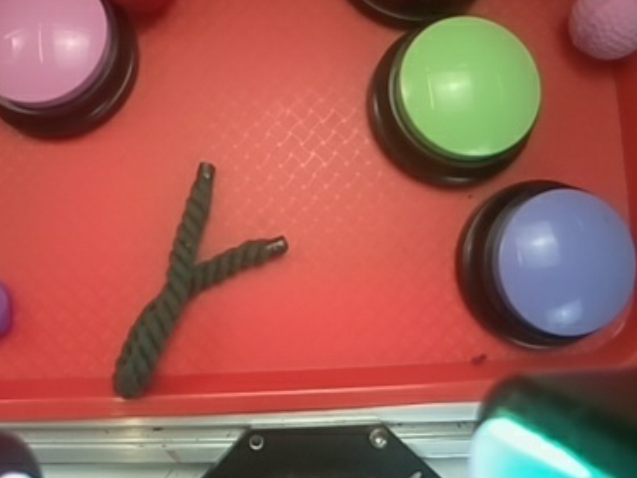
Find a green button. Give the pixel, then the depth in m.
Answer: (x=465, y=87), 0.266 metres
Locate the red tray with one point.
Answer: (x=262, y=70)
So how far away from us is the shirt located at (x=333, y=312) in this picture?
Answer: not visible
